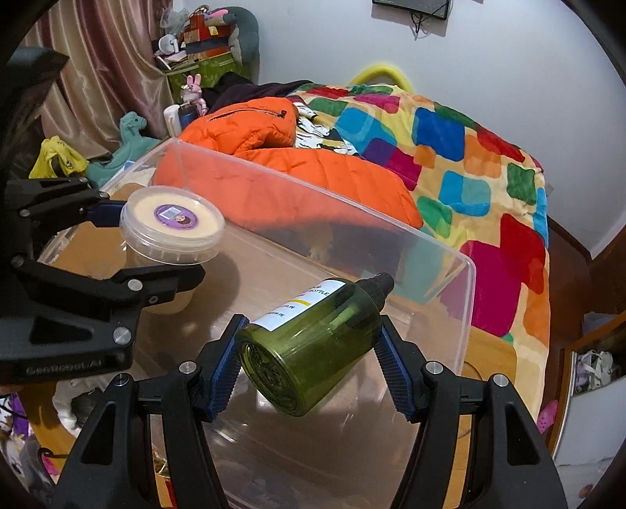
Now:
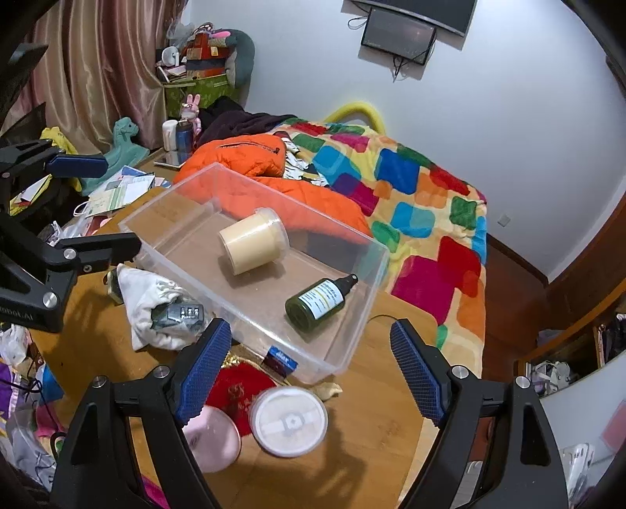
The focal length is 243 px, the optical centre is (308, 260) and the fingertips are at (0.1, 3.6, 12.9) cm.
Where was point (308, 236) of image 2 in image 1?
[333, 230]
